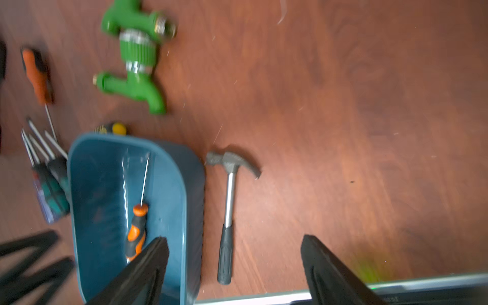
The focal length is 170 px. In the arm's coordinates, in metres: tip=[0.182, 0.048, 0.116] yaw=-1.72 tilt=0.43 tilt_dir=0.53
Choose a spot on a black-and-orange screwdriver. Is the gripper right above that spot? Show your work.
Black-and-orange screwdriver: at (136, 236)
Where the gripper would land: (265, 184)
Gap right in the picture: about -0.180 m
Gap up in the picture: about -0.085 m
Picture right, in the arm's axes = (cos(yaw), sin(yaw)) = (cos(-1.72), sin(-1.72)) = (-0.149, -0.989)
Picture up, in the arm's axes = (-sin(yaw), cos(yaw)) = (0.989, -0.149)
Move = gap right * picture right + gap up * picture up = -0.180 * (-0.149, -0.989) + (-0.085) * (0.989, -0.149) = (-0.057, 0.191) m
New position = tip + move = (0.182, 0.048) + (-0.057, 0.191) = (0.125, 0.239) m
Distance to move = sqrt((-0.057)^2 + 0.191^2) = 0.199 m
Lined up (within 0.02 m)? 0.199 >= 0.02, so no
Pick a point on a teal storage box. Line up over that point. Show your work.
Teal storage box: at (107, 159)
Where the gripper would land: (265, 184)
Gap right in the picture: about -0.219 m
Gap up in the picture: about 0.019 m
Picture right, in the arm's axes = (cos(yaw), sin(yaw)) = (cos(-1.72), sin(-1.72)) = (-0.149, -0.989)
Picture up, in the arm's axes = (-sin(yaw), cos(yaw)) = (0.989, -0.149)
Move = gap right * picture right + gap up * picture up = -0.219 * (-0.149, -0.989) + 0.019 * (0.989, -0.149) = (0.051, 0.214) m
New position = tip + move = (0.182, 0.048) + (0.051, 0.214) = (0.233, 0.262) m
Distance to move = sqrt(0.051^2 + 0.214^2) = 0.220 m
Lined up to begin with (within 0.02 m)? 0.220 >= 0.02, so no
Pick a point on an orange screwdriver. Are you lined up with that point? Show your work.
Orange screwdriver: at (43, 85)
Where the gripper would land: (265, 184)
Gap right in the picture: about -0.360 m
Gap up in the picture: about 0.123 m
Picture right, in the arm's axes = (cos(yaw), sin(yaw)) = (cos(-1.72), sin(-1.72)) = (-0.149, -0.989)
Picture up, in the arm's axes = (-sin(yaw), cos(yaw)) = (0.989, -0.149)
Move = gap right * picture right + gap up * picture up = -0.360 * (-0.149, -0.989) + 0.123 * (0.989, -0.149) = (0.175, 0.338) m
New position = tip + move = (0.182, 0.048) + (0.175, 0.338) = (0.357, 0.386) m
Distance to move = sqrt(0.175^2 + 0.338^2) = 0.381 m
Lined up (within 0.02 m)? 0.381 >= 0.02, so no
